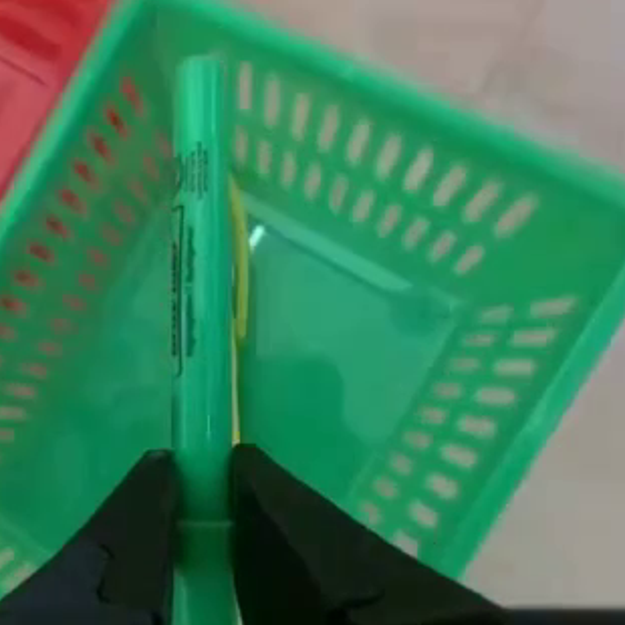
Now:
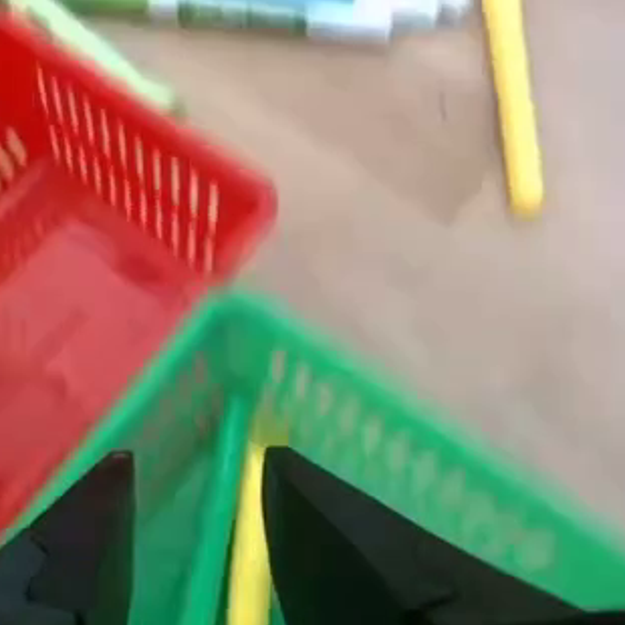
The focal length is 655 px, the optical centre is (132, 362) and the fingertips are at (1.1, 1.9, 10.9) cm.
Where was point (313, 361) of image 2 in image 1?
[256, 53]
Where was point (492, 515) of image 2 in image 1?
[467, 181]
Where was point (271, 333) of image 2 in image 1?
[211, 23]
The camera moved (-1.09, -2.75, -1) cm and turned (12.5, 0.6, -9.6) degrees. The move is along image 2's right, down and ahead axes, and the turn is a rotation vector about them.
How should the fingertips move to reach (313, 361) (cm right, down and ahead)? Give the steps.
Same point in image 1: (256, 53)
Lens distortion: small
Without the rotation = (256, 53) rotated by (-12.5, -0.6, 9.6) degrees = (275, 236)
Shift in y = 236 - 361 = -125 px
Pixels from centre = 236 - 362 = -126 px
Depth = (focal length * move down - pixels from centre * move ahead) / shift = (655 * (-2.75) - (-126) * (-1)) / (-125) = (-1801.25 - 126) / (-125) = -1927.25 / (-125) = 15.4 cm
Right of the camera = (x - centre x) * depth / focal length = (313 - 132) * 15.4 / 655 = 4.3 cm
Down from the camera = (y - centre y) * depth / focal length = (361 - 362) * 15.4 / 655 = 0.0 cm
From the fingertips = (right, down, depth) - fingertips = (4.3, 0.0, 15.4) - (1.1, 1.9, 10.9) = (3.2, -1.9, 4.5) cm
Would the fingertips close on that exact spot? no
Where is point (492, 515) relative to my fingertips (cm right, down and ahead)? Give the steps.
Same point in image 1: (467, 181)
Lens distortion: small
Without the rotation = (467, 181) rotated by (-12.5, -0.6, 9.6) degrees = (463, 383)
Shift in y = 383 - 515 = -132 px
Pixels from centre = 383 - 362 = 21 px
Depth = (focal length * move down - pixels from centre * move ahead) / shift = (655 * (-2.75) - 21 * (-1)) / (-132) = (-1801.25 - (-21)) / (-132) = -1780.25 / (-132) = 13.5 cm
Right of the camera = (x - centre x) * depth / focal length = (492 - 132) * 13.5 / 655 = 7.4 cm
Down from the camera = (y - centre y) * depth / focal length = (515 - 362) * 13.5 / 655 = 3.2 cm
From the fingertips = (right, down, depth) - fingertips = (7.4, 3.2, 13.5) - (1.1, 1.9, 10.9) = (6.3, 1.3, 2.6) cm
Would the fingertips close on that exact spot? no
